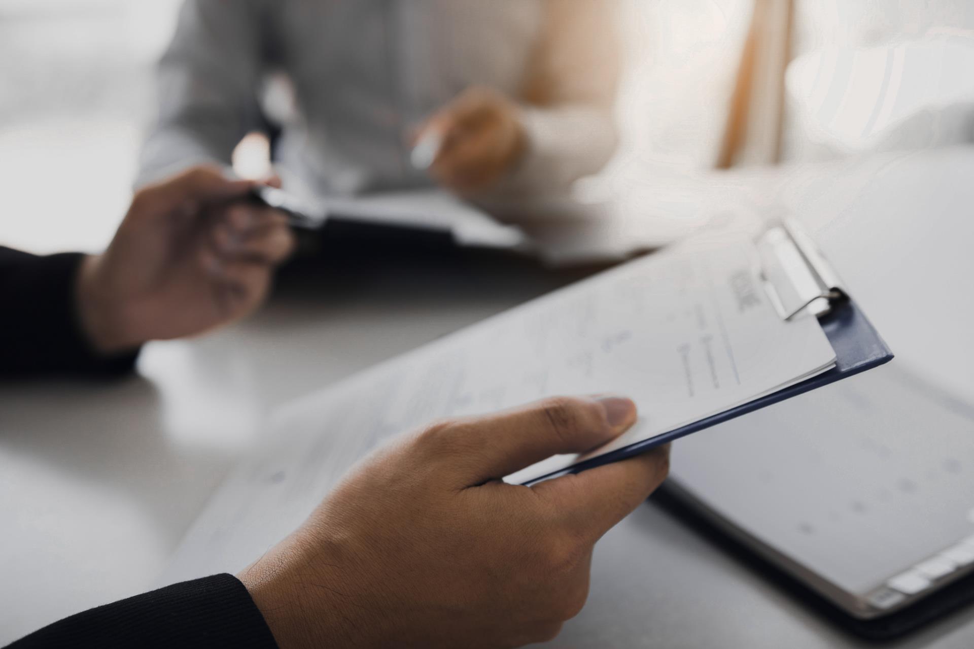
depth difference (the white paper form at (519, 360) farther than the spot at (525, 554)) = 9.3 cm.
depth difference (the pen at (290, 208) farther than the clipboard at (792, 301)) = 21.5 cm.
depth difference (the spot at (778, 441) farther than the spot at (596, 449)) = 6.6 cm.
the spot at (8, 286) camera distance = 44.8 cm.
